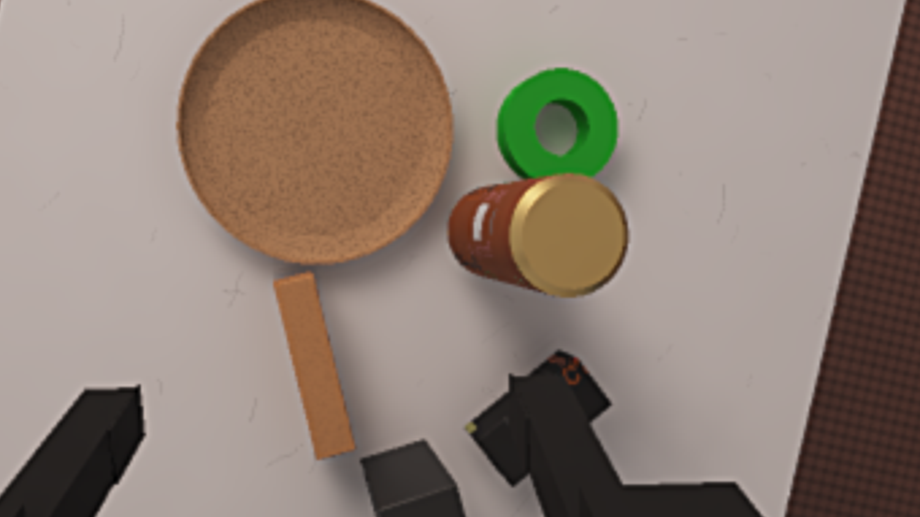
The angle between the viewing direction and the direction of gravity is 13°.
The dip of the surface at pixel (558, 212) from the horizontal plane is 0°.
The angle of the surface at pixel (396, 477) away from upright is 0°.
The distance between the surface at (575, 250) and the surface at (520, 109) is 13.8 centimetres.
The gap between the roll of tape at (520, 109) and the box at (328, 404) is 12.9 centimetres.
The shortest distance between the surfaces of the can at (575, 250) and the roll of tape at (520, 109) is 1.0 centimetres.
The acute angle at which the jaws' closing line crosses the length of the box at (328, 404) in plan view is 78°.
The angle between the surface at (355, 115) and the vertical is 90°.
